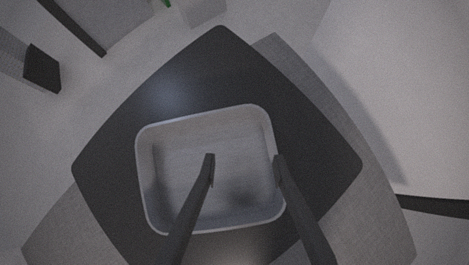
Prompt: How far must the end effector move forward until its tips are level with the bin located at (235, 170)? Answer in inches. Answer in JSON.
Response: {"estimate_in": 4.0}

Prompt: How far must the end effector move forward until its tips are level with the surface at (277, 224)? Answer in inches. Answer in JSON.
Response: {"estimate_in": 1.2}

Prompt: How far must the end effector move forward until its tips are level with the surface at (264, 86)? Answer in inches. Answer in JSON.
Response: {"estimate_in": 8.5}

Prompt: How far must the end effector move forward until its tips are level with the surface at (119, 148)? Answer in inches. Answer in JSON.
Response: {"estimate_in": 5.2}

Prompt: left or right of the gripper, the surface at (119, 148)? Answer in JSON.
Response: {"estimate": "left"}

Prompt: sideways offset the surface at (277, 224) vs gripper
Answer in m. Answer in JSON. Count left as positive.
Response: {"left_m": -0.066}

